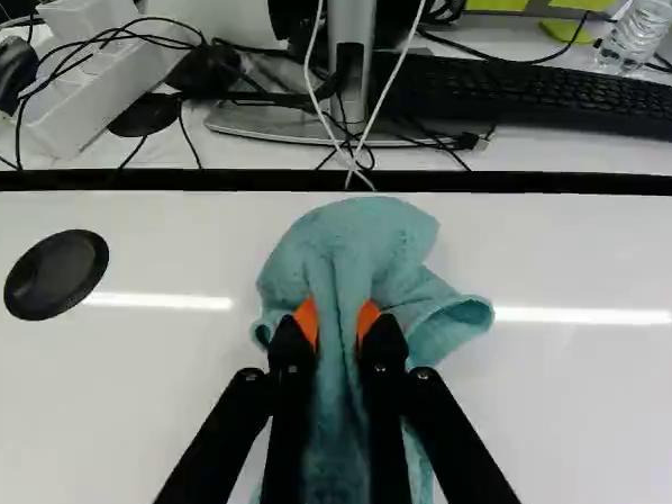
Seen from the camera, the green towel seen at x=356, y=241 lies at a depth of 6in.
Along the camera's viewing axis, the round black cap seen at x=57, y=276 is 9in out.
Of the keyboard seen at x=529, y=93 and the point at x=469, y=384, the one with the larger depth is the keyboard seen at x=529, y=93.
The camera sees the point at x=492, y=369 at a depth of 8in.
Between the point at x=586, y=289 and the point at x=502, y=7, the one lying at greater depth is the point at x=502, y=7.
